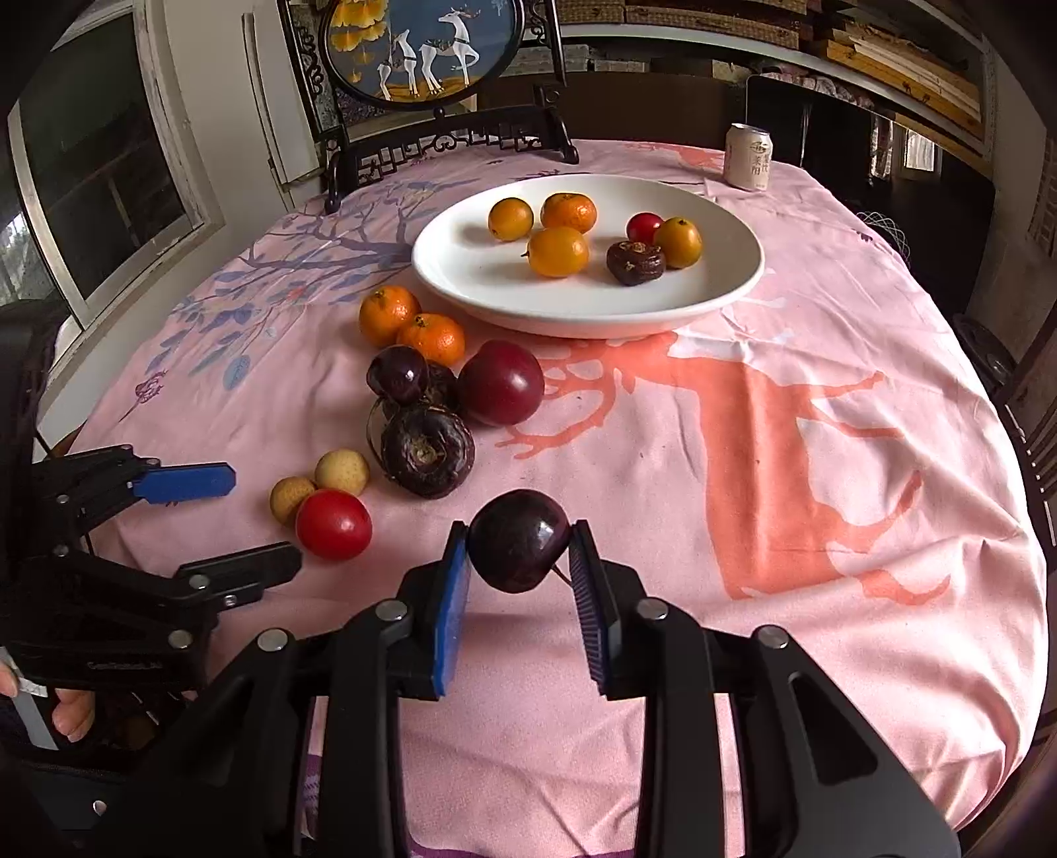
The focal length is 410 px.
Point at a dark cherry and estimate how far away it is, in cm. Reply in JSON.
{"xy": [520, 542], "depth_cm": 10.8}
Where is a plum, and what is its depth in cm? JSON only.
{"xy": [503, 383], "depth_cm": 17.4}
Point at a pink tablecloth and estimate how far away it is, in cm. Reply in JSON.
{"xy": [760, 462], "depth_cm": 16.3}
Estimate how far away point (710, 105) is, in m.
0.784
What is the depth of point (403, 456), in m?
0.165
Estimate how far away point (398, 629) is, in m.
0.073
